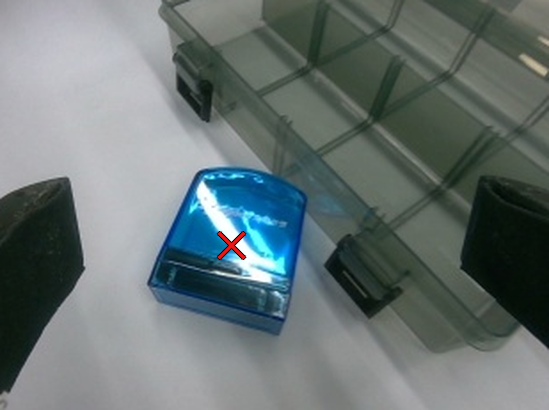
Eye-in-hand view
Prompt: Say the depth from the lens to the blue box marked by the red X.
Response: Approx. 146 millimetres.

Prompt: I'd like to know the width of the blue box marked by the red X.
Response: Approx. 50 millimetres.

